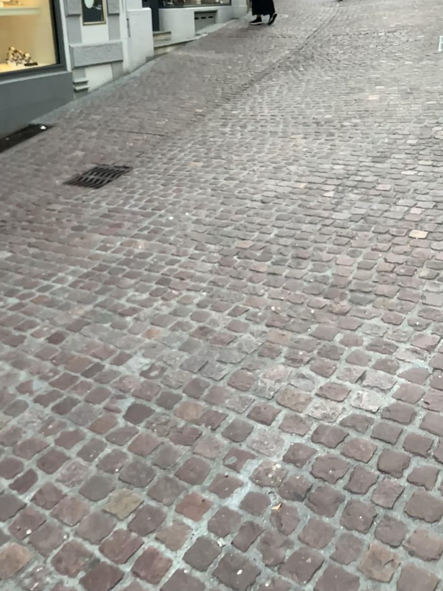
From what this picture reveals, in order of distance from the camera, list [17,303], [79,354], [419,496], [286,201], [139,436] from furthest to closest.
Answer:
[286,201] → [17,303] → [79,354] → [139,436] → [419,496]

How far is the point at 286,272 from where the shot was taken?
10.1 ft

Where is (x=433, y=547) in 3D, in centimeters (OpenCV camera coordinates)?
(55, 65, 160)

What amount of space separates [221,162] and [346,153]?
3.19 ft

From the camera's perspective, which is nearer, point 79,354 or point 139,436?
point 139,436

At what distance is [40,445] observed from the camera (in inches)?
83.4

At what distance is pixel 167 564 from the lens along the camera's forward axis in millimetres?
1651

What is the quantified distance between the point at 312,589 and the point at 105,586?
1.75 ft

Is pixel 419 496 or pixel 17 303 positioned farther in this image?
pixel 17 303

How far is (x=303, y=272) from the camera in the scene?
306 centimetres

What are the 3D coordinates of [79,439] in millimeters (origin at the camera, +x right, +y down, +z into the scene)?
(-489, 497, 2119)

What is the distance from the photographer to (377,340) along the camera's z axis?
8.08 feet

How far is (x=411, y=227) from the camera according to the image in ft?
11.2

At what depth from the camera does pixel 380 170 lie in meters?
4.23

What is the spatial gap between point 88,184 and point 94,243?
131 cm

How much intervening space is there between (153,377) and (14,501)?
2.27 feet

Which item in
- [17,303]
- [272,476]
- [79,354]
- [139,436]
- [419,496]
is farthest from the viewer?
[17,303]

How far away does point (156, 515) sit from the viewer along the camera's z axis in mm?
1797

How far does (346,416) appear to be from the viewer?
6.81 ft

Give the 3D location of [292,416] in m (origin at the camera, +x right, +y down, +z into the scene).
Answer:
(0.24, 0.42, 2.11)

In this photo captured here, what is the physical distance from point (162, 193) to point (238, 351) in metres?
2.19

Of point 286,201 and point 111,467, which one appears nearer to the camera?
point 111,467

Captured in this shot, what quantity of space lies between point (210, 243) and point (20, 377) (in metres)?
1.39
